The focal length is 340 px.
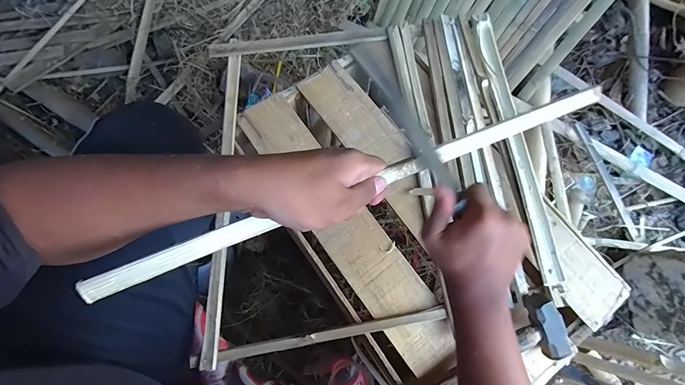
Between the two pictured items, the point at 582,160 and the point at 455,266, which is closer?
the point at 455,266

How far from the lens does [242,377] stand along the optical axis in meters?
0.550

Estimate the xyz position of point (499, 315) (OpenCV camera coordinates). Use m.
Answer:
(0.151, 0.119, 0.327)

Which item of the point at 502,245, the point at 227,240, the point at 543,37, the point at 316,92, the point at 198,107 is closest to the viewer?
the point at 227,240

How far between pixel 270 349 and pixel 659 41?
4.149ft

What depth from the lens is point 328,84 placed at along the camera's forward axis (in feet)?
1.929

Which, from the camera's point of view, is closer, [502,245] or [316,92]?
[502,245]

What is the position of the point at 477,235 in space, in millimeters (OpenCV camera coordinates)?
(128, 41, 319)

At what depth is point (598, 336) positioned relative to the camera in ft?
2.602

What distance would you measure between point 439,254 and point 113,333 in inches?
14.17

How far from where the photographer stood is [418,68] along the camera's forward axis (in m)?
0.603

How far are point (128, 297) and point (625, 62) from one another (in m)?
1.256

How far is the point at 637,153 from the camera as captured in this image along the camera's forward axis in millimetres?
894

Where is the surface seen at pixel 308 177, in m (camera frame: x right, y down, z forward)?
(-0.027, -0.012, 0.264)

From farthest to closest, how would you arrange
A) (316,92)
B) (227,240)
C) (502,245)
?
(316,92) → (502,245) → (227,240)

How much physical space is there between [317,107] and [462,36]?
0.304m

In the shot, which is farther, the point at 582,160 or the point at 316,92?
the point at 582,160

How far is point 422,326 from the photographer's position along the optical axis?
48.1cm

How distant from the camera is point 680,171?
900 mm

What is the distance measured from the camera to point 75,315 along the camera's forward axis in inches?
14.00

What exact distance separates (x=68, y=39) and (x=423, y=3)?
93.5 cm

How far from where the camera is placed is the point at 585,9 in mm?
731

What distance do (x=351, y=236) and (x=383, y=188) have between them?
0.215 m
